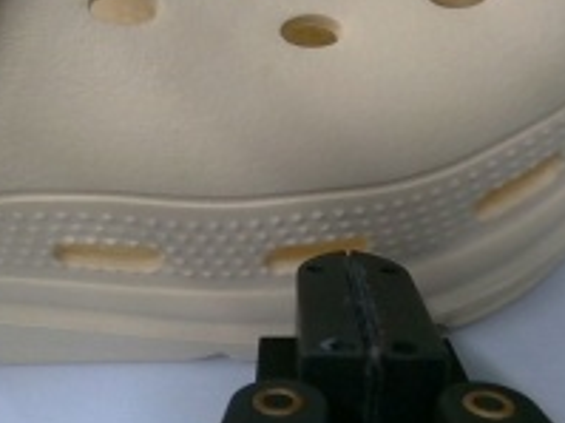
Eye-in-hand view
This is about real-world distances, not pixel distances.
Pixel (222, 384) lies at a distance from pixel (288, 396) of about 66 millimeters.
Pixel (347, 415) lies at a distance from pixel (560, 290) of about 82 millimeters.
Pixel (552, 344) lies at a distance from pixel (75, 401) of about 108 millimeters.
